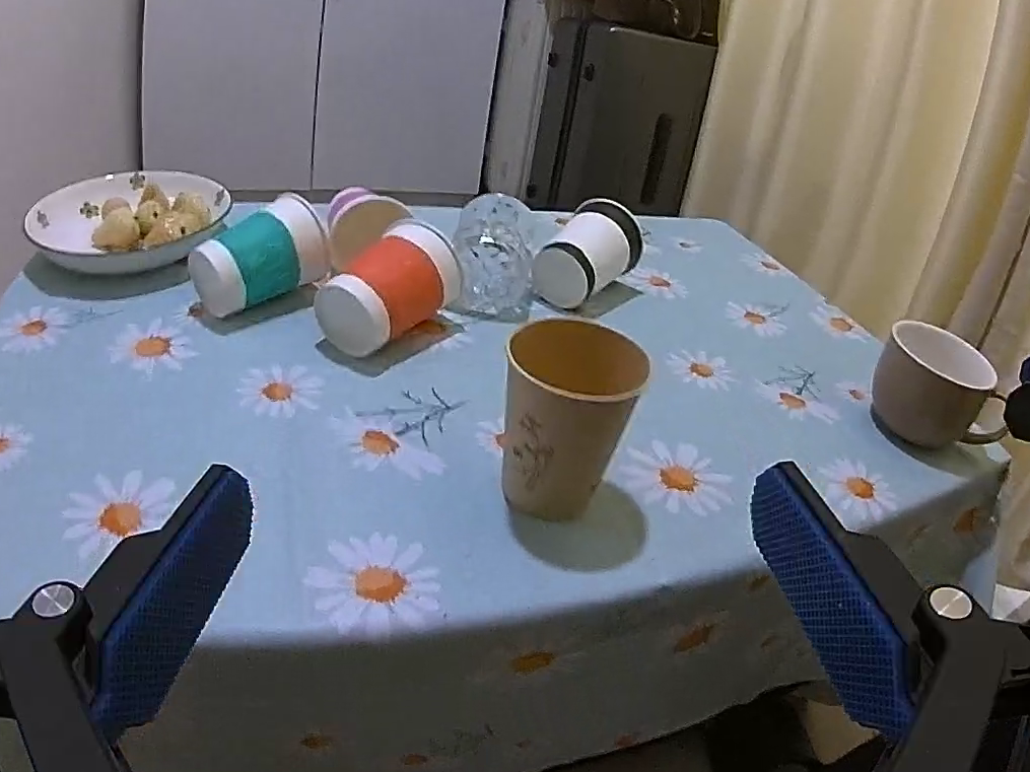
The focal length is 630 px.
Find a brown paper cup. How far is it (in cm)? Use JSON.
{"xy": [550, 440], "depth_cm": 28.1}
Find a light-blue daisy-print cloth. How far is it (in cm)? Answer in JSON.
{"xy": [403, 637], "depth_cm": 23.5}
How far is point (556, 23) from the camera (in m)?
1.477
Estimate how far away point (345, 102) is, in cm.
164.1
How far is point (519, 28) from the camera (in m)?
1.623
